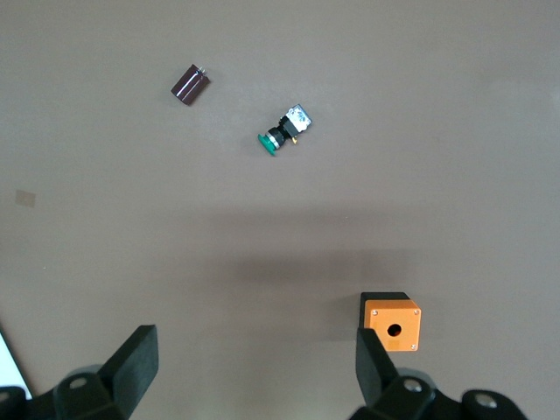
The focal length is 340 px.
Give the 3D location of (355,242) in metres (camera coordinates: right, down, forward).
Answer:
(0.120, 0.051, 0.554)

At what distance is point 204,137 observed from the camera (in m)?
0.52

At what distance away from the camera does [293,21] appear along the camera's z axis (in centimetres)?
49.1

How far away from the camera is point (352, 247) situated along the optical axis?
55.6cm

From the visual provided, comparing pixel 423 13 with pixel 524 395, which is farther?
pixel 524 395

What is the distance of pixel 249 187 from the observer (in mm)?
535

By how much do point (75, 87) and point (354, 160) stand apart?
0.44 metres

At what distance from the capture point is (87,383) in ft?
0.35

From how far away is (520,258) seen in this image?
0.56 m

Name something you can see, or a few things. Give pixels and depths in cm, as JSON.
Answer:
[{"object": "orange box", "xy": [392, 324], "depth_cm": 51.6}]

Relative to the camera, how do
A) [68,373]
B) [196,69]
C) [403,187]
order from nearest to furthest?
[196,69]
[403,187]
[68,373]

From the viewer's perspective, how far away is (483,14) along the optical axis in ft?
1.62

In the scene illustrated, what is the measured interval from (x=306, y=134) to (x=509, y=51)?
1.078 feet

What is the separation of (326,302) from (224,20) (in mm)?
468

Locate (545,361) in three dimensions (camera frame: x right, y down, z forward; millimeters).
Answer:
(470, 269, 600)

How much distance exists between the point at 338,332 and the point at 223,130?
387 millimetres

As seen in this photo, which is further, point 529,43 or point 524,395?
point 524,395

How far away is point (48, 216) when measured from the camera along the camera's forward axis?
53.8cm
